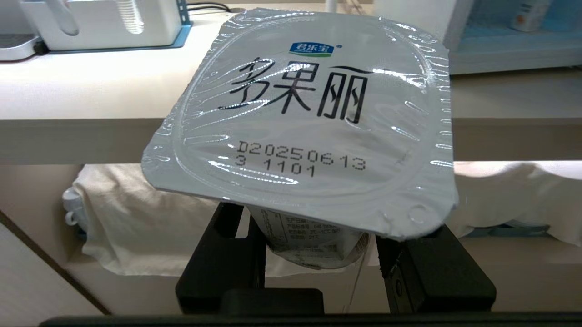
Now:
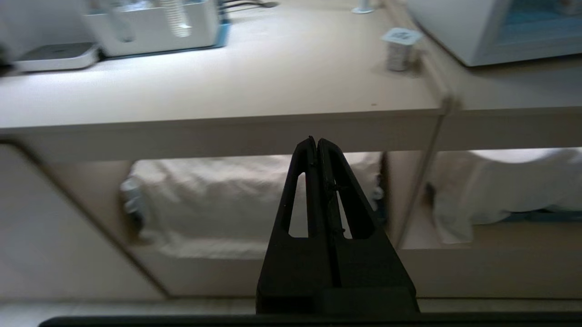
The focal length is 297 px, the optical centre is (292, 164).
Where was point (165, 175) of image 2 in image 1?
[114, 184]
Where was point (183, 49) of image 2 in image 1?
[135, 47]
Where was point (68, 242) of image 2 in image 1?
out of view
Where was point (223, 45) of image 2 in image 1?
[182, 45]
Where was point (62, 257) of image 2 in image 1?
out of view
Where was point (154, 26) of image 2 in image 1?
[104, 19]
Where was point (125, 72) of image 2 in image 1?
[67, 67]
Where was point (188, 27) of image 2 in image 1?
[142, 24]
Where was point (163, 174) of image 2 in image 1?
[111, 183]
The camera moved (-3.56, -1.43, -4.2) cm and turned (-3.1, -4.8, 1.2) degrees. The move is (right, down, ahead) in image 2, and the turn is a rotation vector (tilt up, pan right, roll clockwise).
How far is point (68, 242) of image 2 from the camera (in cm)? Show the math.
Match in image 1: out of view, so can't triangulate
Depth ≈ 84.3 cm
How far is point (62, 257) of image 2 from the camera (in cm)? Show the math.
Match in image 1: out of view, so can't triangulate
Depth ≈ 91.4 cm
